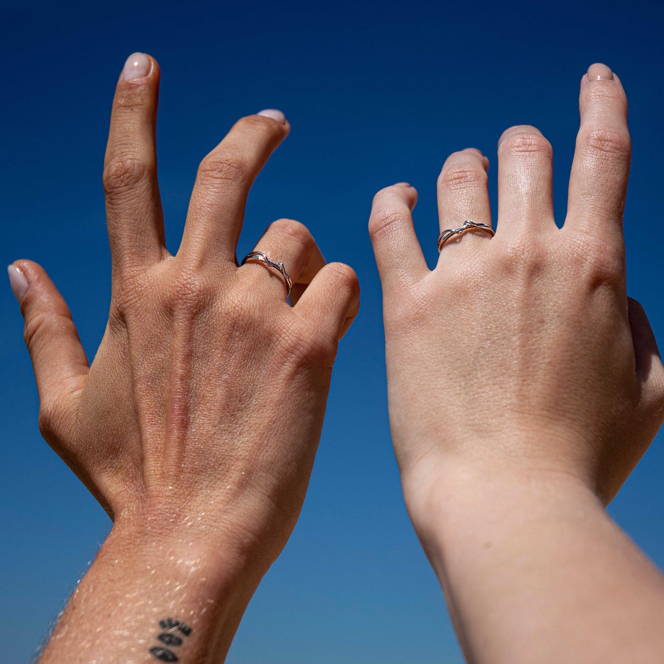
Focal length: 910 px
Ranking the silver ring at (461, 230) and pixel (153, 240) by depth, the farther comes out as pixel (153, 240).
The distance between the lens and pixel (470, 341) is 301 mm.
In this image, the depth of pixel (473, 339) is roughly 301 mm.
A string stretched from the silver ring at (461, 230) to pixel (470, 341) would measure 51 mm.
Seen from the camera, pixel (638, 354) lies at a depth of 313 mm.
